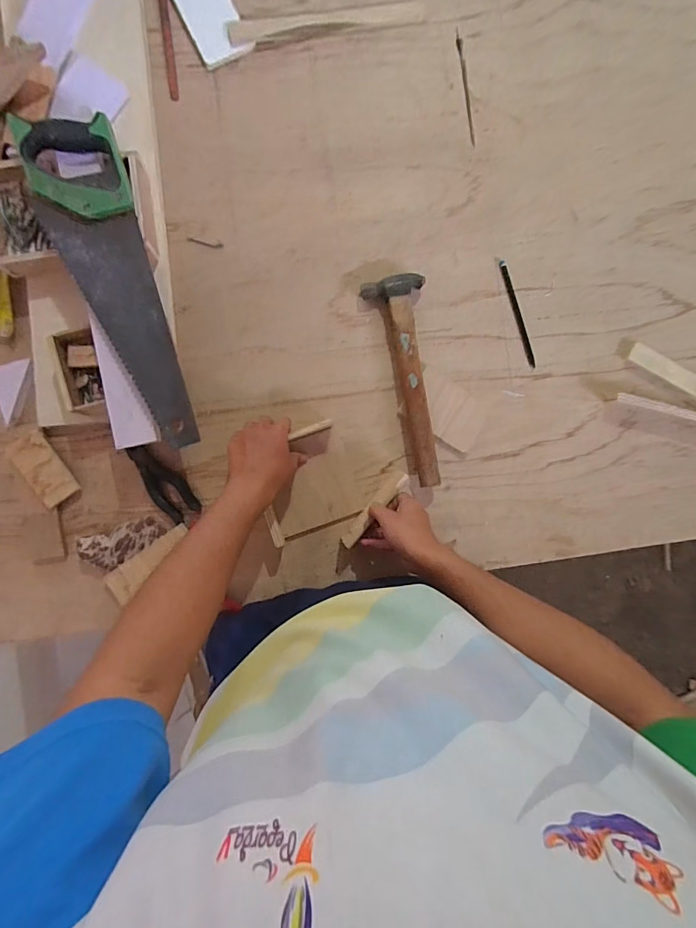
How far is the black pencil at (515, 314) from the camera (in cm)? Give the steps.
Edges: (500, 259), (534, 370)
True size across the line of sight ≈ 17.4 cm
Size in pixels = √((534 - 500)² + (370 - 259)²) = 116 px
Focal length ≈ 430 px
Distance from the camera = focal length × true size / size in pixels = 430 × 17.4 / 116 = 64.5 cm
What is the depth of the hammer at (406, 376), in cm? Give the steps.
Edges: (406, 272), (422, 487)
True size across the line of sight ≈ 31.1 cm
Size in pixels = √((422 - 406)² + (487 - 272)²) = 216 px
Distance from the camera = focal length × true size / size in pixels = 430 × 31.1 / 216 = 61.9 cm
